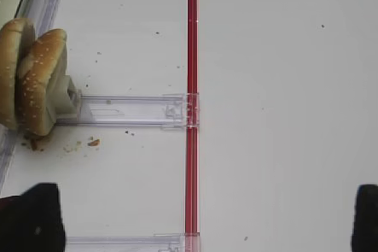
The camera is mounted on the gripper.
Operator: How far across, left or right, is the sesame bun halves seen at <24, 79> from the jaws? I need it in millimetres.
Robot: left 140 mm
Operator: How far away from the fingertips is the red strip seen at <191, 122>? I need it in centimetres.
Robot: about 28.2 cm
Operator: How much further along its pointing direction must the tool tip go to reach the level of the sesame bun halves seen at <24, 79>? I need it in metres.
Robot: about 0.208 m
